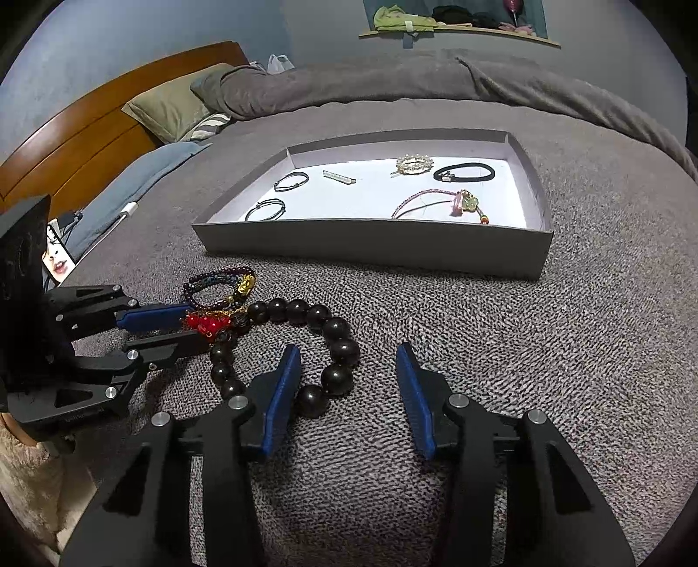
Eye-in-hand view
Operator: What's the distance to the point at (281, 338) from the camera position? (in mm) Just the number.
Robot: 149
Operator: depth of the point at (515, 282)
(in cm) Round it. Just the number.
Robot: 13
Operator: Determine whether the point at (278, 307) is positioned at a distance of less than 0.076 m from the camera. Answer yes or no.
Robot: no
